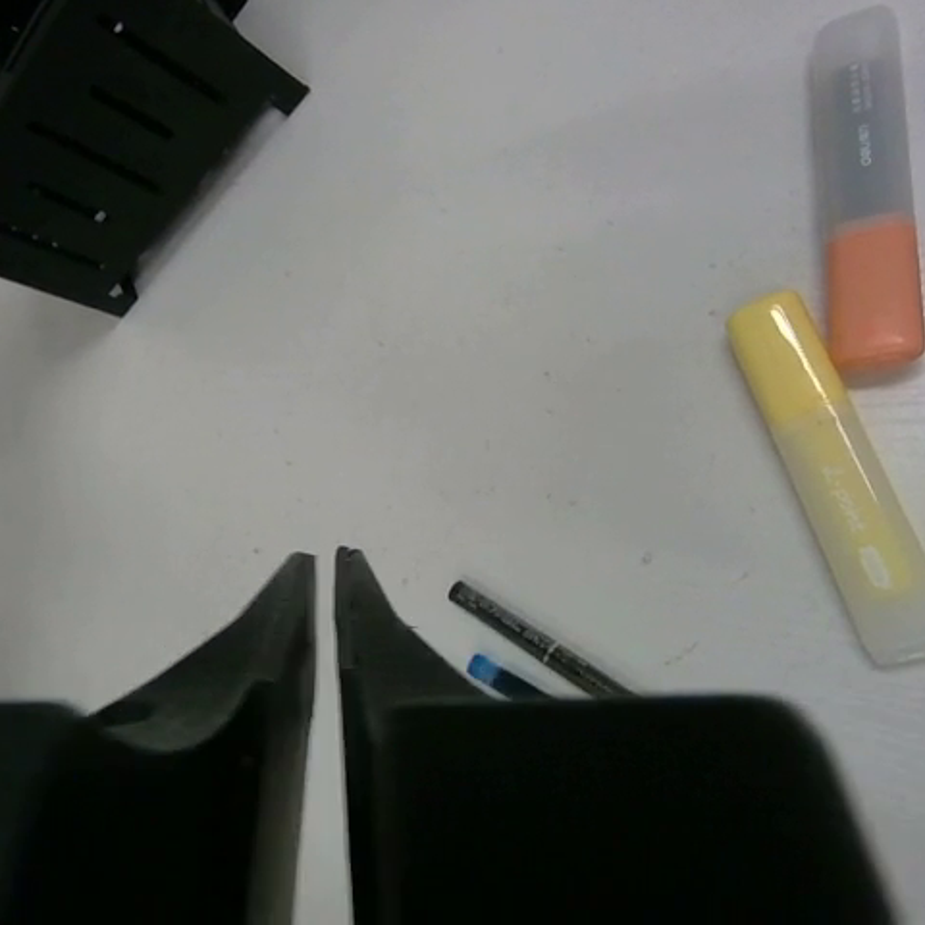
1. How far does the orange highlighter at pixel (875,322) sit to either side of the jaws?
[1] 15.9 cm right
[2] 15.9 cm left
1
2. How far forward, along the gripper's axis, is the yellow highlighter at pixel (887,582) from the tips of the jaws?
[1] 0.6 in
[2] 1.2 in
2
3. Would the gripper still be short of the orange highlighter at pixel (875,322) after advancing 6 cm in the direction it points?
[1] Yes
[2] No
1
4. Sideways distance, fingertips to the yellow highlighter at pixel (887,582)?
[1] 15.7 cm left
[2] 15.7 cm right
2
